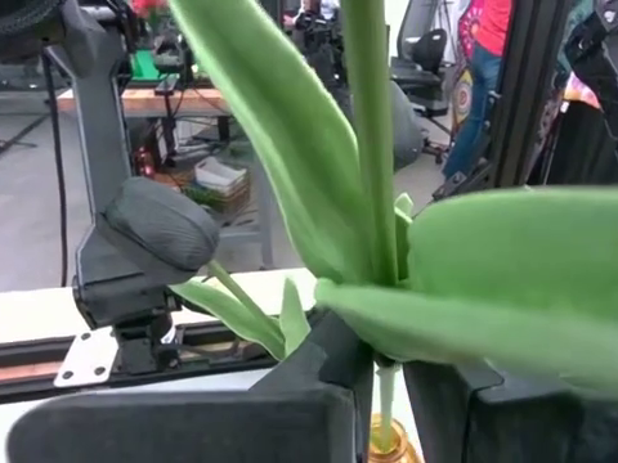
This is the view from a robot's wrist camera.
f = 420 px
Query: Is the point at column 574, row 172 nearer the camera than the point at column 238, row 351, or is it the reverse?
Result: point at column 238, row 351
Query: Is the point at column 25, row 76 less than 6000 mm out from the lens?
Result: yes
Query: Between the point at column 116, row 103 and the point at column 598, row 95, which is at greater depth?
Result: point at column 598, row 95
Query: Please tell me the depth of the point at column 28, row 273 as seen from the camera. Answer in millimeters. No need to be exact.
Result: 2026
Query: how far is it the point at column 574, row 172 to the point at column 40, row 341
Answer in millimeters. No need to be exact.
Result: 2484
